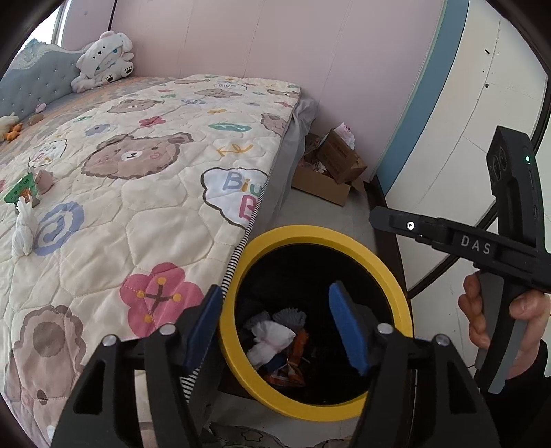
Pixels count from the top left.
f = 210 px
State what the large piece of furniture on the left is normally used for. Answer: It is normally used for sleeping on.
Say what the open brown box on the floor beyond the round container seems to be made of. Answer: Cardboard
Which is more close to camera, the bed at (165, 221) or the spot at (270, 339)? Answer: bed
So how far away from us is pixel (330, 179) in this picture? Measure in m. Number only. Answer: 1.325
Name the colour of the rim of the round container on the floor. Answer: The rim is yellow.
